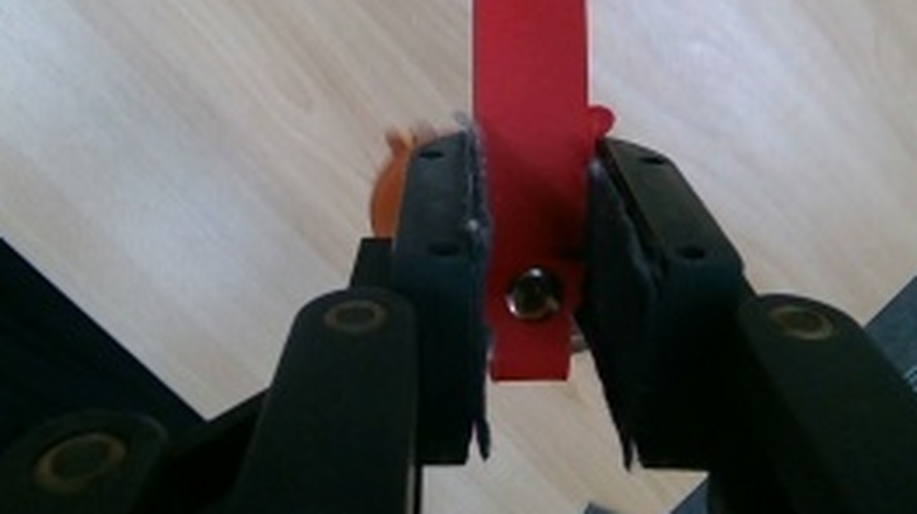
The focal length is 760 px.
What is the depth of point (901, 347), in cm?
111.8
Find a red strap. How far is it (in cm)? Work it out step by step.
Position in the image: (530, 117)
Edge pixels: (472, 69), (584, 65)
Size in pixels = sqrt((584 - 472)^2 + (69 - 65)^2) = 112 px
Physical size ≈ 1.5 cm
Depth = focal length * physical size / size in pixels = 760 * 1.5 / 112 = 10.2 cm
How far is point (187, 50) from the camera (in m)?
0.33
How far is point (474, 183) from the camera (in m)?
0.09
